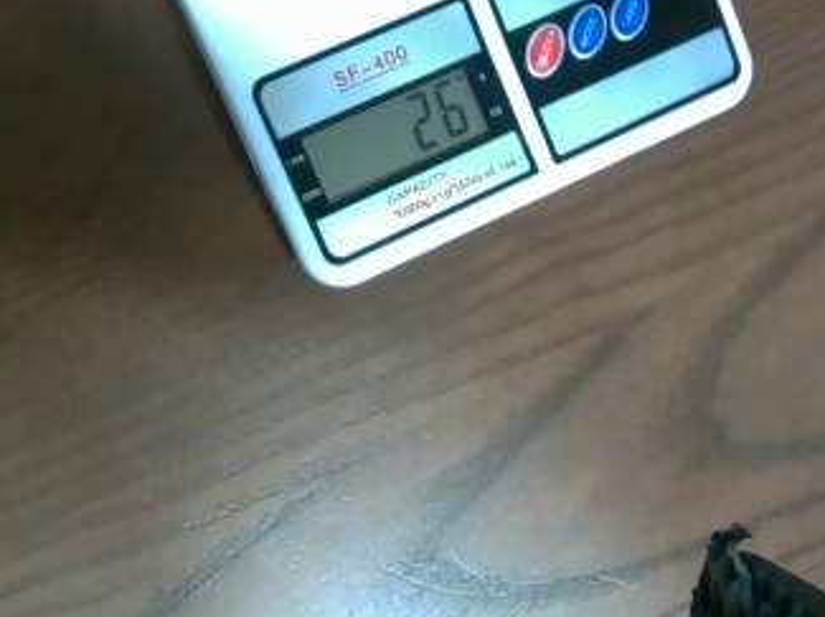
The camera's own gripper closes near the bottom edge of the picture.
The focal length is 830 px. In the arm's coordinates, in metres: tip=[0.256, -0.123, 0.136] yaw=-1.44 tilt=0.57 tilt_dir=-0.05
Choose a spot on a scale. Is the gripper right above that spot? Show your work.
Scale: pixel (460, 6)
Spot straight below the gripper: (247, 475)
Gap right in the image: about 0.056 m
Gap up in the image: about 0.133 m
Image right, in the arm's axes = (cos(yaw), sin(yaw)) = (cos(-1.44), sin(-1.44)) = (0.130, -0.991)
Image up, in the arm's axes = (-sin(yaw), cos(yaw)) = (0.991, 0.130)
Move = gap right * image right + gap up * image up = 0.056 * (0.130, -0.991) + 0.133 * (0.991, 0.130) = (0.139, -0.038) m
Goal = tip + move = (0.256, -0.123) + (0.139, -0.038) = (0.395, -0.161) m
Length of the move = sqrt(0.139^2 + (-0.038)^2) = 0.144 m
Lined up (within 0.02 m)? 0.144 >= 0.02, so no
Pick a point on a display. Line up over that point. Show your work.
Display: pixel (420, 125)
Spot straight below the gripper: (247, 475)
Gap right in the image: about 0.045 m
Gap up in the image: about 0.099 m
Image right, in the arm's axes = (cos(yaw), sin(yaw)) = (cos(-1.44), sin(-1.44)) = (0.130, -0.991)
Image up, in the arm's axes = (-sin(yaw), cos(yaw)) = (0.991, 0.130)
Move = gap right * image right + gap up * image up = 0.045 * (0.130, -0.991) + 0.099 * (0.991, 0.130) = (0.104, -0.032) m
Goal = tip + move = (0.256, -0.123) + (0.104, -0.032) = (0.360, -0.155) m
Length of the move = sqrt(0.104^2 + (-0.032)^2) = 0.109 m
Lined up before moving (within 0.02 m)? 0.109 >= 0.02, so no
